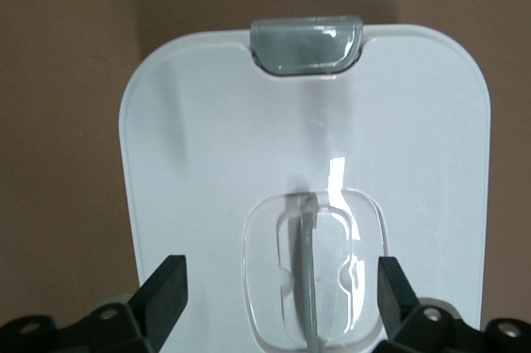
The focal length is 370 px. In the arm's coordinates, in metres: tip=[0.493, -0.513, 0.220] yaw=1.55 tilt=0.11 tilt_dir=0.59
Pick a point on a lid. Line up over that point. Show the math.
Lid: at (281, 180)
Going straight down, the gripper lands at: (281, 217)
Error right in the image ~ 0.000 m
Error up in the image ~ 0.025 m
Image right, in the arm's axes = (cos(yaw), sin(yaw)) = (cos(1.55), sin(1.55)) = (0.021, 1.000)
Image up, in the arm's axes = (-sin(yaw), cos(yaw)) = (-1.000, 0.021)
Move = error right * image right + error up * image up = 0.000 * (0.021, 1.000) + 0.025 * (-1.000, 0.021) = (-0.025, 0.001) m
New position = tip + move = (0.493, -0.513) + (-0.025, 0.001) = (0.468, -0.512) m
Distance to move = sqrt((-0.025)**2 + 0.001**2) = 0.025 m
Lined up before moving (within 0.02 m)? 0.025 >= 0.02, so no
